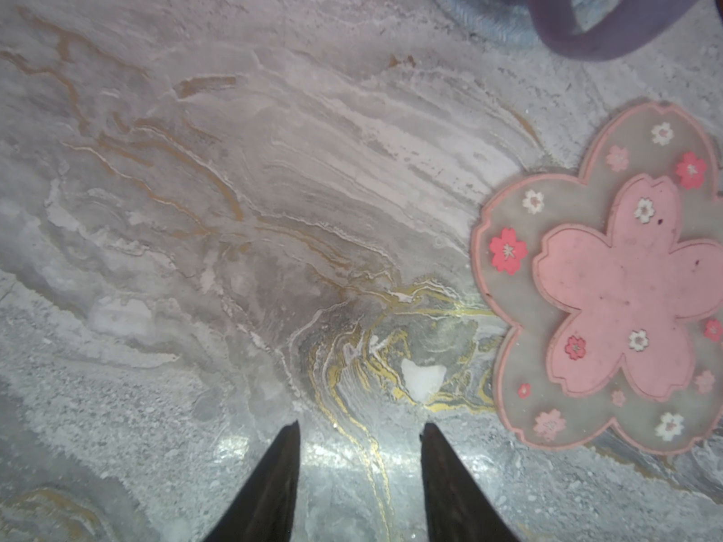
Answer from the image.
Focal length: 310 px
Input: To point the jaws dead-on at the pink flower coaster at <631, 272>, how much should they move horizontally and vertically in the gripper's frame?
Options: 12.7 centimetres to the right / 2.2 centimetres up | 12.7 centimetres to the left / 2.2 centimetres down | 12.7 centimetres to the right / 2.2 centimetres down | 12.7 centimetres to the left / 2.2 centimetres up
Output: 12.7 centimetres to the right / 2.2 centimetres up
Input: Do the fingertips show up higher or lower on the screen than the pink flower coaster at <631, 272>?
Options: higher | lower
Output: lower
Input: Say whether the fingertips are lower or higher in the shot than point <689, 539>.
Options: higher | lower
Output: higher
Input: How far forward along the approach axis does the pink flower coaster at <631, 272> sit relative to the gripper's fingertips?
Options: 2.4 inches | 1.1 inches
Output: 2.4 inches
